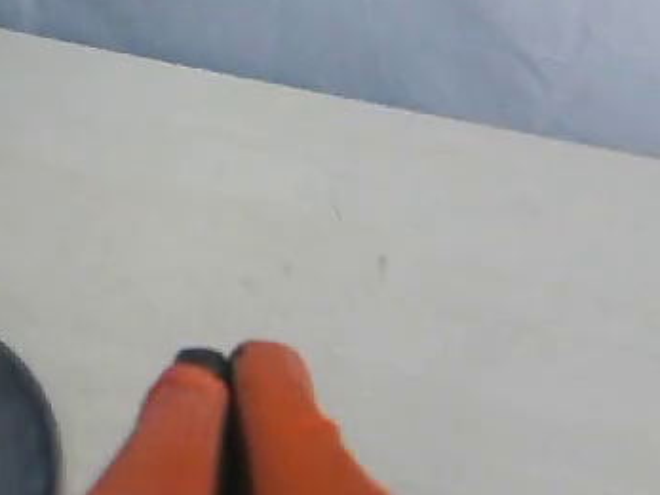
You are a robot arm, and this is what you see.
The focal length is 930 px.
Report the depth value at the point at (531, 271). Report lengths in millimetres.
It's 566 mm away.
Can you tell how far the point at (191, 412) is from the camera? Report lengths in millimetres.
The point at (191, 412) sits about 97 mm away.
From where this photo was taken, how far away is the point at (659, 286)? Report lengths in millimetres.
Close to 565 mm.
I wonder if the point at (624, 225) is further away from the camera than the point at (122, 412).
yes
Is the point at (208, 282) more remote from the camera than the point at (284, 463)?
yes
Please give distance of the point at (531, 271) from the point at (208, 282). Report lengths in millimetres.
It's about 189 mm.
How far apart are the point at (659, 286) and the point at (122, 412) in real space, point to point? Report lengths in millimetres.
I get 313 mm.
